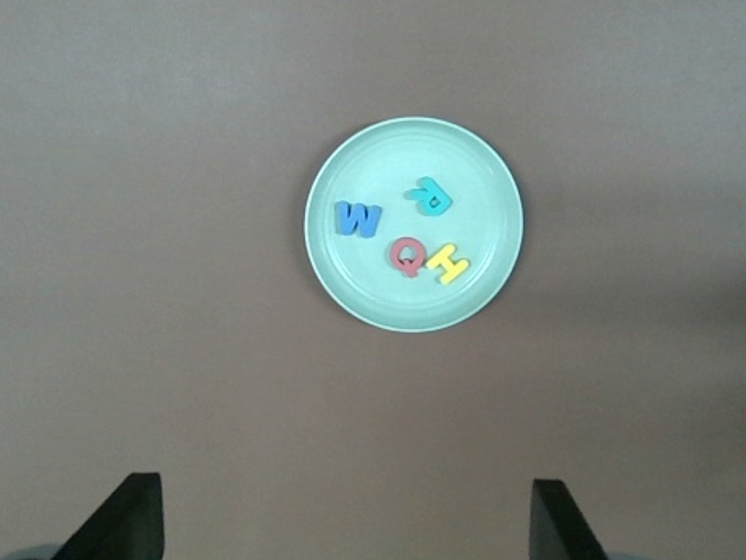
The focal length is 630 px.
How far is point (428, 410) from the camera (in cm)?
63.7
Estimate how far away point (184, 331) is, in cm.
61.6
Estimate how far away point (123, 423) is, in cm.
63.5
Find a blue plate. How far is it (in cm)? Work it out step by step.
Position in the image: (412, 218)
Edge pixels: (305, 225), (522, 225)
Span in the image = 522 - 305 = 217 px
True span ≈ 19.8 cm
Distance = focal length × true span / span in the image = 630 × 19.8 / 217 = 57.5 cm
